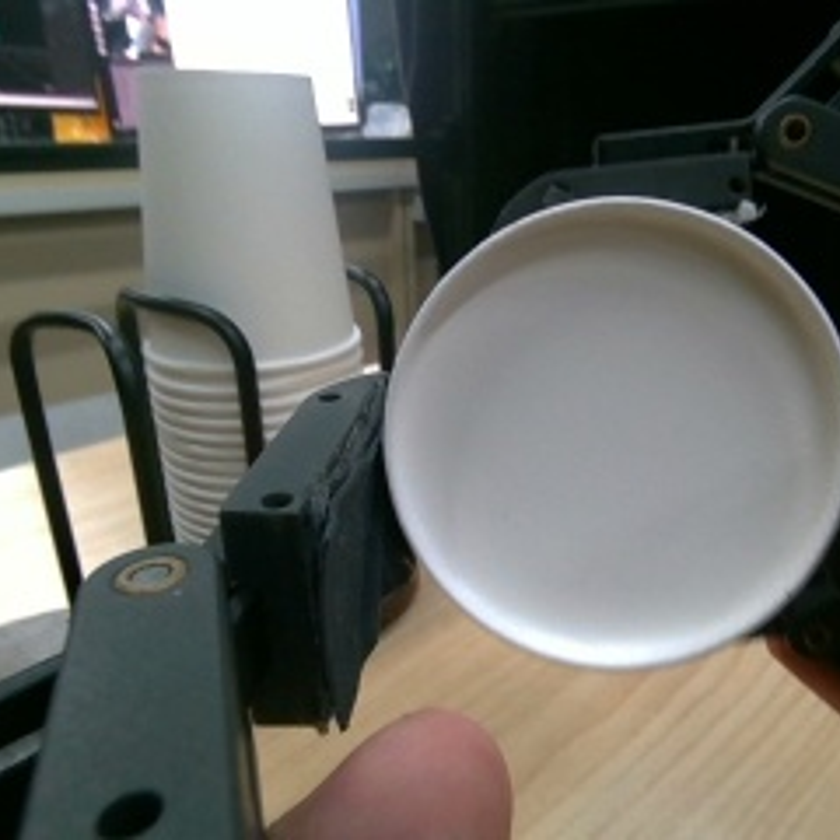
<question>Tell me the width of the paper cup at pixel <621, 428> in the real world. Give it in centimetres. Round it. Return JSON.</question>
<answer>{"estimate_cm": 5}</answer>
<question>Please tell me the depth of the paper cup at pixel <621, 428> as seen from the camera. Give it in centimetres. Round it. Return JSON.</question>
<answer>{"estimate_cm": 9}</answer>
